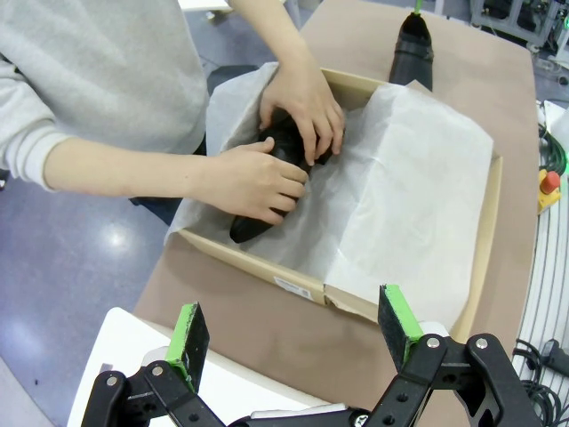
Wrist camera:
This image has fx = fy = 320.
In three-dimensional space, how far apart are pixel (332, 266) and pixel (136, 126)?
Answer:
0.438 m.
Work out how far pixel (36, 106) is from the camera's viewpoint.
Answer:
0.352 m.
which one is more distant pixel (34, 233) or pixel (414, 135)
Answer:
Pixel (34, 233).
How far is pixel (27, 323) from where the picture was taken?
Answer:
1.590 m.
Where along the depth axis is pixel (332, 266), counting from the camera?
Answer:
0.357 m.
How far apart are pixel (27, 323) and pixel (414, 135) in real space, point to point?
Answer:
2.389 m.
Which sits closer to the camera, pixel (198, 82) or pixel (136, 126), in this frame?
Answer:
Pixel (136, 126).
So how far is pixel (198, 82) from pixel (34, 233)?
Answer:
2.071 m.
